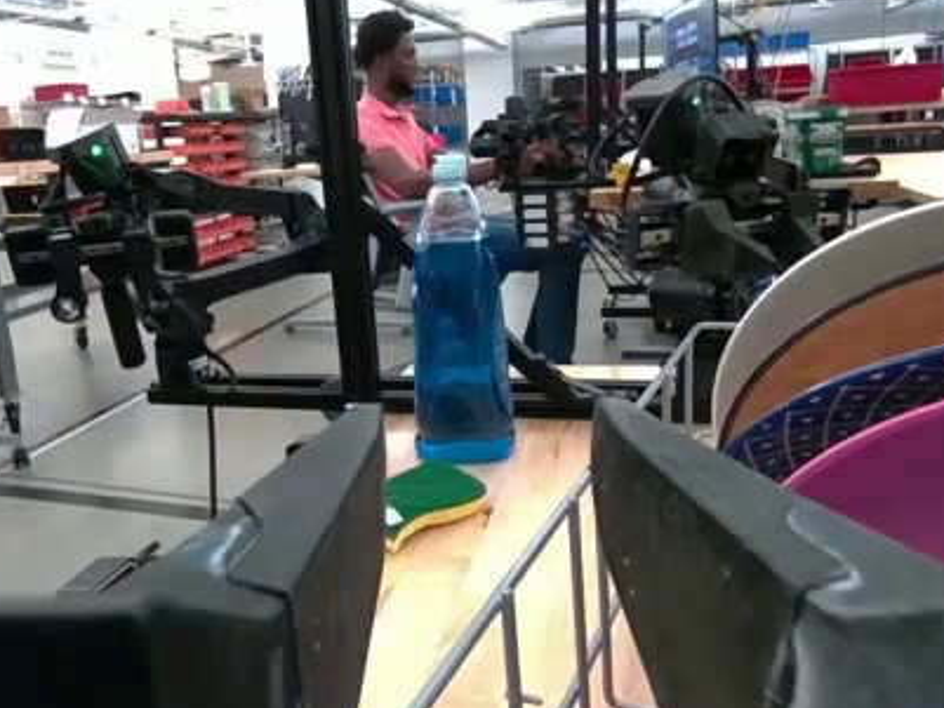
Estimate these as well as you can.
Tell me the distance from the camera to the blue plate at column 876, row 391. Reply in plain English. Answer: In this image, the depth of the blue plate is roughly 19.9 centimeters.
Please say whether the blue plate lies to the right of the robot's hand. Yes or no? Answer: yes
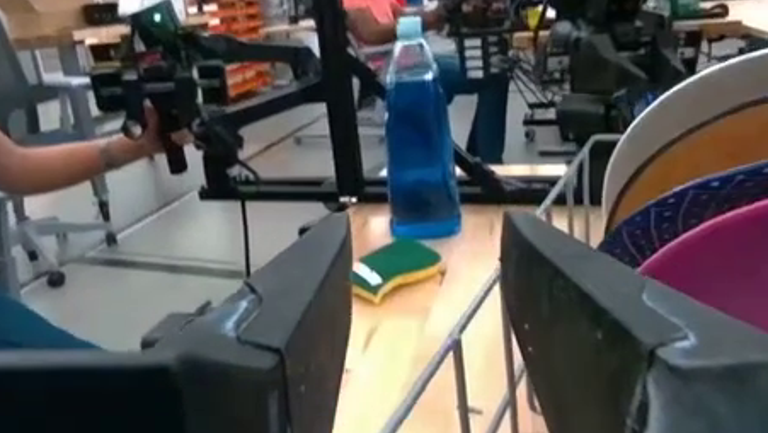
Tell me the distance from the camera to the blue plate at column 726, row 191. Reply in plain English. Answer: In this image, the depth of the blue plate is roughly 20.1 centimeters.
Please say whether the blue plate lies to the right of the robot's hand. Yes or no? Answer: yes
